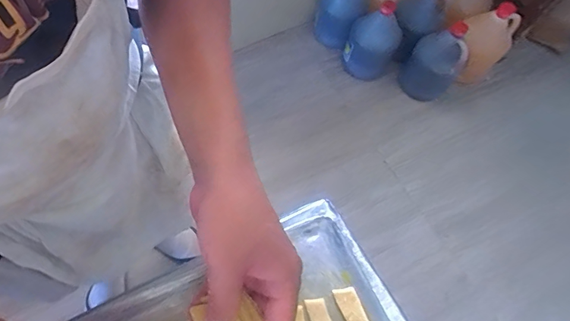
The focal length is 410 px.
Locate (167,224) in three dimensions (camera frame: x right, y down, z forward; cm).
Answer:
(-20.8, 11.2, 71.1)

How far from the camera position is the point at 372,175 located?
1.438 metres

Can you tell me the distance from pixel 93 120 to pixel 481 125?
1482 millimetres

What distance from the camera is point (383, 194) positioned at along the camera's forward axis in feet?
4.641

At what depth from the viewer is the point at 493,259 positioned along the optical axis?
1.353 m

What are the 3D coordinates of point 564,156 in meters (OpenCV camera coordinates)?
(0.953, -0.021, 1.581)

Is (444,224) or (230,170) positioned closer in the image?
(230,170)

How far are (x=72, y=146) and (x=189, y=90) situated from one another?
97mm

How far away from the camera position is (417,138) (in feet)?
4.829

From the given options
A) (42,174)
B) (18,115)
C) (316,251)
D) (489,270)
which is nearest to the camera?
(18,115)

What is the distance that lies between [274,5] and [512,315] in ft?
4.159

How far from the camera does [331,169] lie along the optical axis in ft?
4.891

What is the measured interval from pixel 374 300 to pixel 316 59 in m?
1.307

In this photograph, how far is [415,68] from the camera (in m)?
1.472

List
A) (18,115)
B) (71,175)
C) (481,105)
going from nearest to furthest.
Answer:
(18,115) → (71,175) → (481,105)

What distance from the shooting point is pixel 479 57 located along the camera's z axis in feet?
5.005

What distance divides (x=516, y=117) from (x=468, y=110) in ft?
0.657

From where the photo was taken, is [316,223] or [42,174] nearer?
[42,174]

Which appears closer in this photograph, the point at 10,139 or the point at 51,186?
the point at 10,139

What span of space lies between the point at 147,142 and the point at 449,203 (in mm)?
1143

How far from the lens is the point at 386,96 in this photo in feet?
5.068

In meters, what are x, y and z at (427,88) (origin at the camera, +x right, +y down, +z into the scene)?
(0.477, -0.251, 1.471)

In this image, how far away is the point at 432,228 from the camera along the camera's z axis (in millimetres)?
1359
